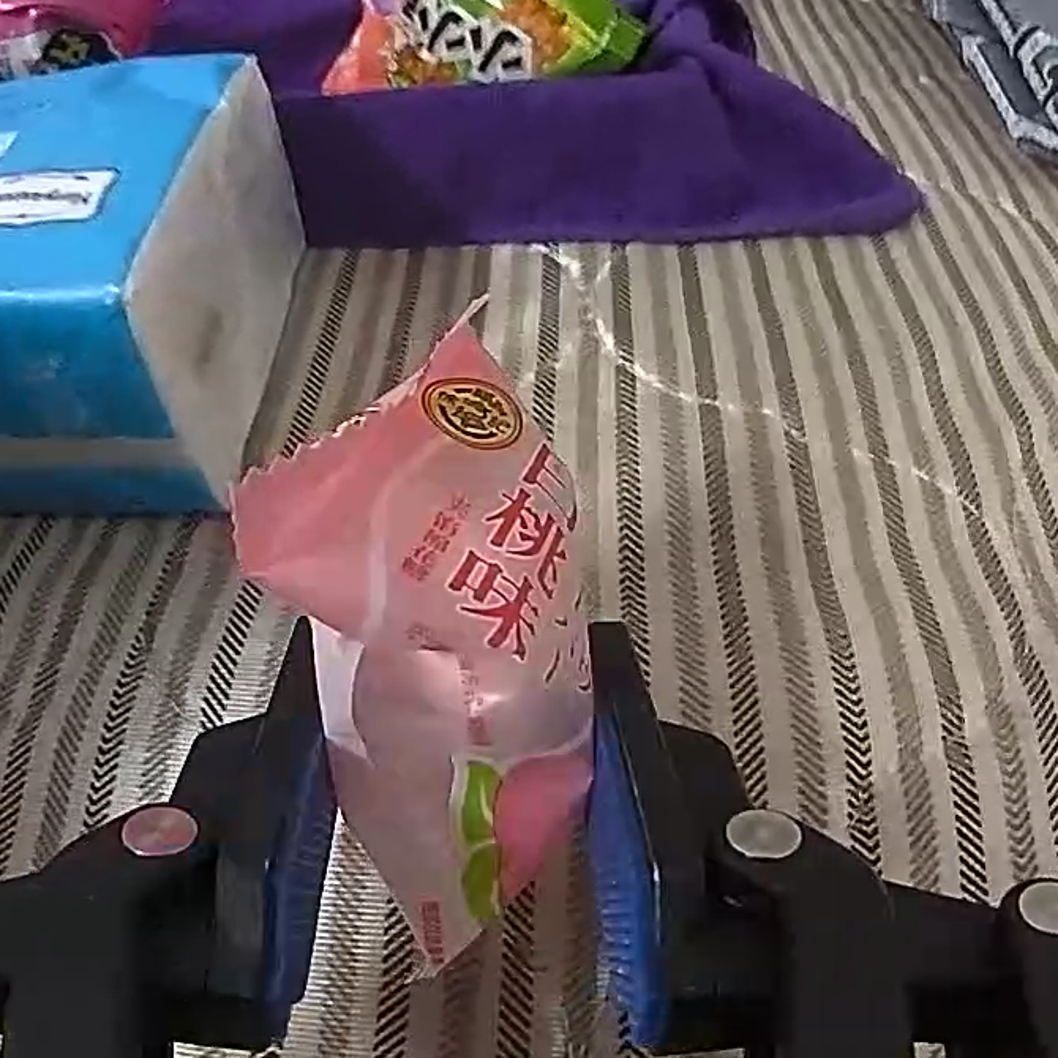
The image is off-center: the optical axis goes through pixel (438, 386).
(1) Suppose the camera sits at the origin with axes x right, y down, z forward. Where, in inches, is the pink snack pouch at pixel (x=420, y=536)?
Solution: (-0.2, 0.5, 3.8)
